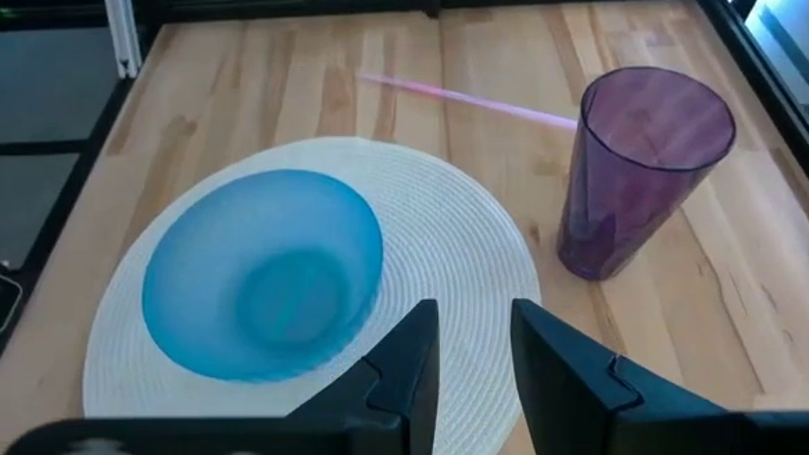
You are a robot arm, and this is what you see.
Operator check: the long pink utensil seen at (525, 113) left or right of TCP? Right
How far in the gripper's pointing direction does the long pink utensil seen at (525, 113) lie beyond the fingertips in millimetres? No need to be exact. Approximately 420mm
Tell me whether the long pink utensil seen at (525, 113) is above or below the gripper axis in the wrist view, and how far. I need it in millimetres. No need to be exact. Up 20mm
